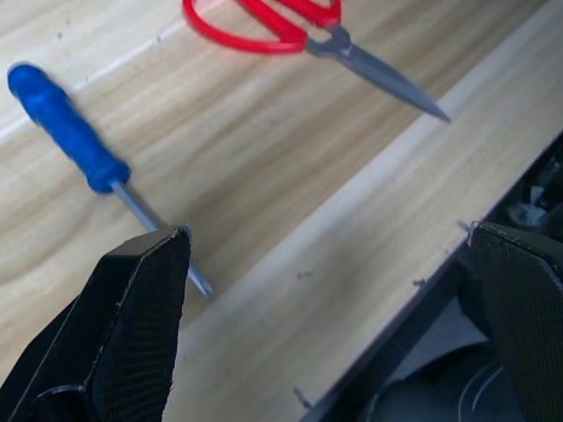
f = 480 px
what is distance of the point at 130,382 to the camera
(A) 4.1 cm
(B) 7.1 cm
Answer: B
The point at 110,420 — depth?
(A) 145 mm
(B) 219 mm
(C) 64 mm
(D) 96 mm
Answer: C
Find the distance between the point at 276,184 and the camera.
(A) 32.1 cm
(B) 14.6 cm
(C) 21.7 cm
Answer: C
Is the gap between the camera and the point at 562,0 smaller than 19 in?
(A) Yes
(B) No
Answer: A
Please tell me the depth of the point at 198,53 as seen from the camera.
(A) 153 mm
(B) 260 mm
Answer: B
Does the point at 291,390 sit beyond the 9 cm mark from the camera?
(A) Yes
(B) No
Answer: A
